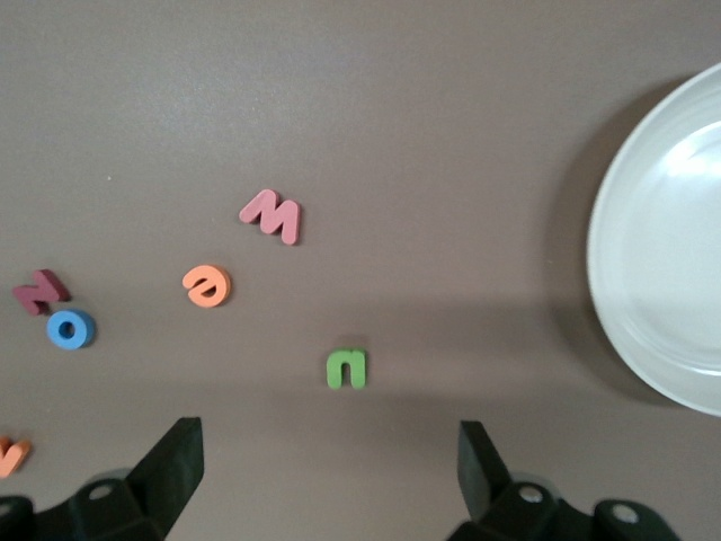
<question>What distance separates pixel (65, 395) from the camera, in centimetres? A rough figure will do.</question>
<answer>Approximately 28 cm.</answer>
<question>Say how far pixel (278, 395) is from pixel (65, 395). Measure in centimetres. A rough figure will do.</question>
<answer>Approximately 14 cm.</answer>
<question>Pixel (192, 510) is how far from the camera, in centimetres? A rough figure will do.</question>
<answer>Approximately 29 cm.</answer>
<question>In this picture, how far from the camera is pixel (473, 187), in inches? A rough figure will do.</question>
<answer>Approximately 10 in.</answer>
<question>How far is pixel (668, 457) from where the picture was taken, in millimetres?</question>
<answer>Approximately 273 mm.</answer>
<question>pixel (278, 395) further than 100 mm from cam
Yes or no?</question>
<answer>Yes.</answer>
